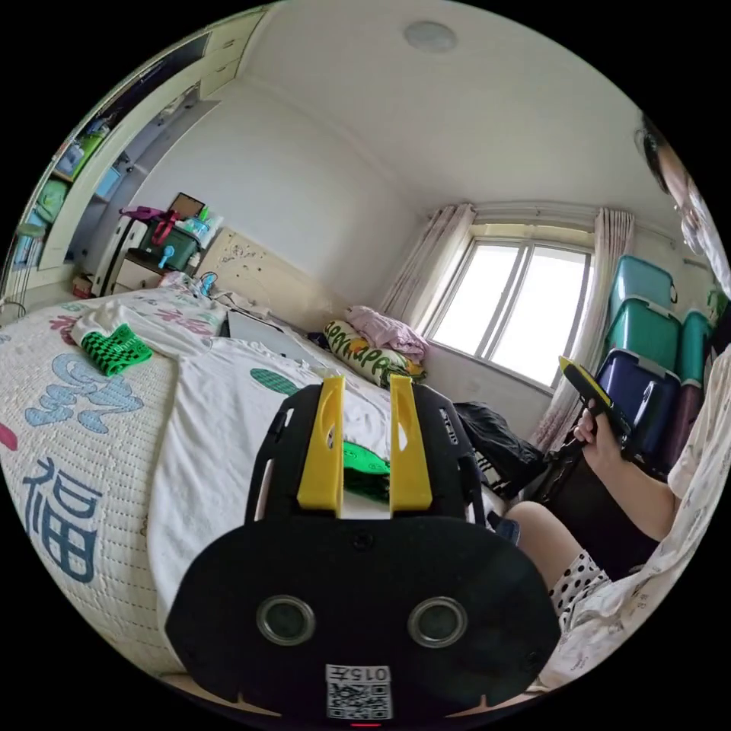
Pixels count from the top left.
### Quick check: how far is the surface at (352, 263) from the surface at (460, 373)?
Approx. 1.94 m.

### What's the distance from my viewpoint to the surface at (287, 235)?
Approx. 2.02 m.

### How far off is the surface at (375, 235) from whoever took this picture?
Approx. 2.64 m.

### What's the length of the vector from the surface at (446, 239) to the surface at (486, 432)?
Approx. 2.51 m.

### is the surface at (460, 373) further away than 4.6 m from cam
No.

### Tell me the depth offset from the surface at (486, 432) to the surface at (468, 291).
Approx. 1.63 m.

### Checking: how far is the surface at (352, 263) from my camera right now?
Approx. 2.62 m.

